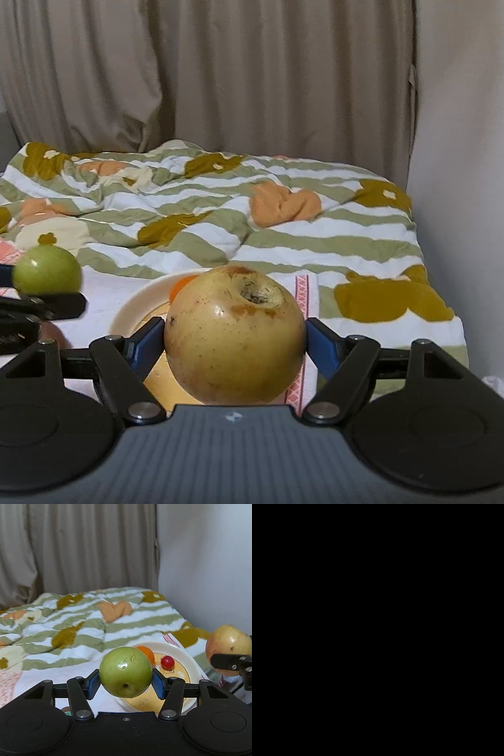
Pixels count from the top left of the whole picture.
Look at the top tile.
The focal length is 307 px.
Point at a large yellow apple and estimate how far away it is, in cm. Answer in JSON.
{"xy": [235, 334], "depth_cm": 10.7}
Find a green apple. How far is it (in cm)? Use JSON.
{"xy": [47, 269], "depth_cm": 17.7}
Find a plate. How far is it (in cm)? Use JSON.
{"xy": [130, 313], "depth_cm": 33.5}
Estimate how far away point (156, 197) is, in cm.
100.0
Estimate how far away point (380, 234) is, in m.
0.746
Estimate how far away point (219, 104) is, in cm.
129.6
